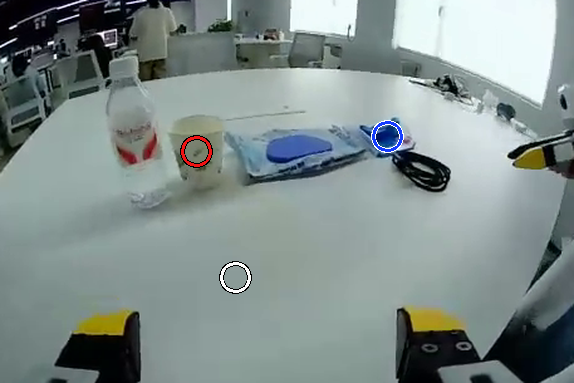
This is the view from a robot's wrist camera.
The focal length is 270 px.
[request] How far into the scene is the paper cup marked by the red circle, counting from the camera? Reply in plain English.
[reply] 29.5cm from the camera.
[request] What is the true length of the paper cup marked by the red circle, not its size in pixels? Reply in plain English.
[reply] Around 9.4cm long.
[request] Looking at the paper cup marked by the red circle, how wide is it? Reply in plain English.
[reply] 5.8cm, roughly.
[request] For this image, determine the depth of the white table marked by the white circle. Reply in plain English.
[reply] It's 23.0cm away.
